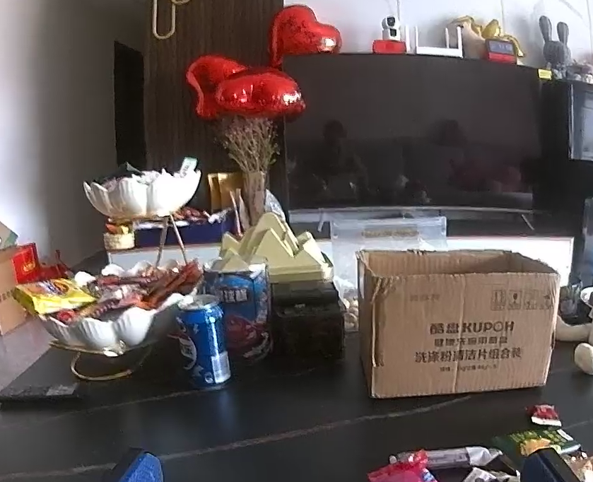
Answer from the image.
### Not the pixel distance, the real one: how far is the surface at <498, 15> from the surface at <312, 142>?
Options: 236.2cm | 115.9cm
115.9cm

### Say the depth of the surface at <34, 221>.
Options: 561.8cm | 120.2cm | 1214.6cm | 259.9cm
259.9cm

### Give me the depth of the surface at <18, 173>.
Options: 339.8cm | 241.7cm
241.7cm

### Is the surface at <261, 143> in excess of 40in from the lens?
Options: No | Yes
Yes

